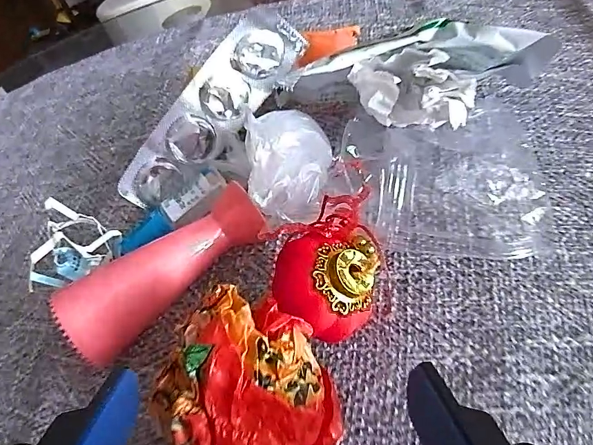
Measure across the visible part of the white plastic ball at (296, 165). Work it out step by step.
True size ≈ 3.2 cm
Edge pixels: (250, 168), (332, 163)
Apparent size = √((332 - 250)² + (168 - 163)²) = 82 px
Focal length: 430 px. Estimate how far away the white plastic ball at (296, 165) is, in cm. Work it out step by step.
Depth = focal length · true size / apparent size = 430 · 3.2 / 82 = 16.8 cm
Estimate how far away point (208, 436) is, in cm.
10.4
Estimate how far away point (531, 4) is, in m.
0.224
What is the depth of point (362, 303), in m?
0.127
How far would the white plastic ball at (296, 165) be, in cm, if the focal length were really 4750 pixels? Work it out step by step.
Depth = focal length · true size / apparent size = 4750 · 3.2 / 82 = 185.4 cm
